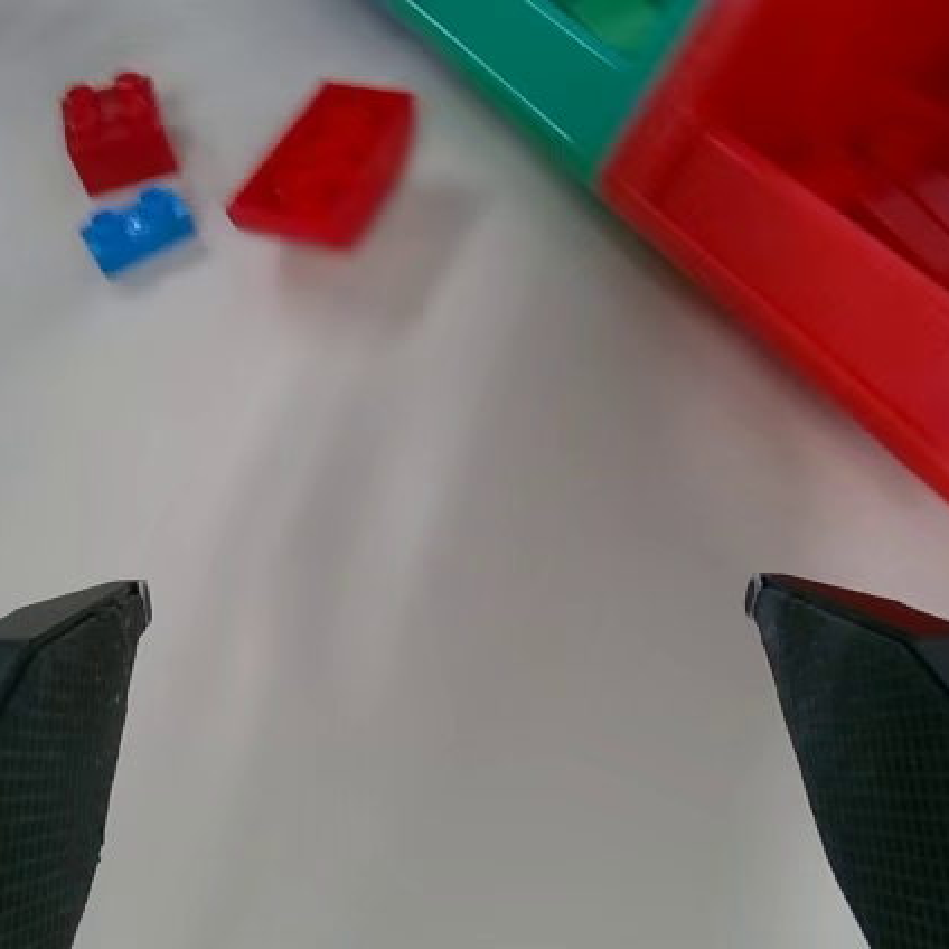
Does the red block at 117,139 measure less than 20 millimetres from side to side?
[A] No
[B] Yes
[A] No
